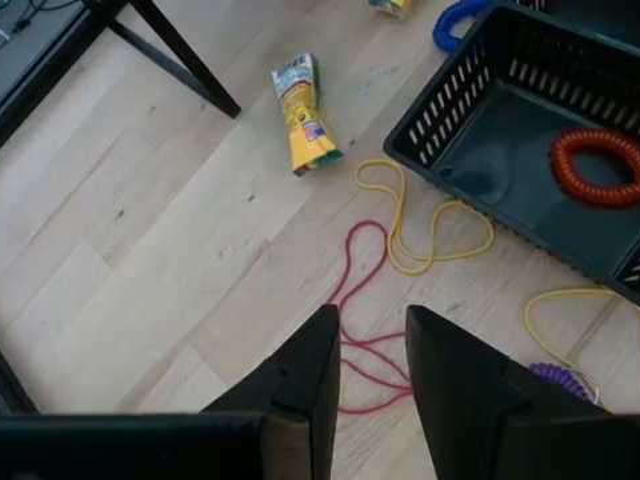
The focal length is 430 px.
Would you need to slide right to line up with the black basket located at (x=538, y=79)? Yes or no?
yes

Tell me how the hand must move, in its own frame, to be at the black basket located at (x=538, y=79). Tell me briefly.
It's 11.8 cm right, 6.1 cm up and 18.9 cm forward.

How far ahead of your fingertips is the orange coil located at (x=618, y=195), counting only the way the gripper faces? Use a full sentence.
The axial distance from the jaws to the orange coil located at (x=618, y=195) is 13.6 cm.

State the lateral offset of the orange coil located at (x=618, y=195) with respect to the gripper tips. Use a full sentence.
The left/right gap between the gripper fingers and the orange coil located at (x=618, y=195) measures 14.9 cm right.

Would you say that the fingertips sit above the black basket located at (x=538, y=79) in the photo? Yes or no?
No.

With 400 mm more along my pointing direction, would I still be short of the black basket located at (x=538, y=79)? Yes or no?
no

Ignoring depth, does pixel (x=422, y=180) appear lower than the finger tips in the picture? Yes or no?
No.

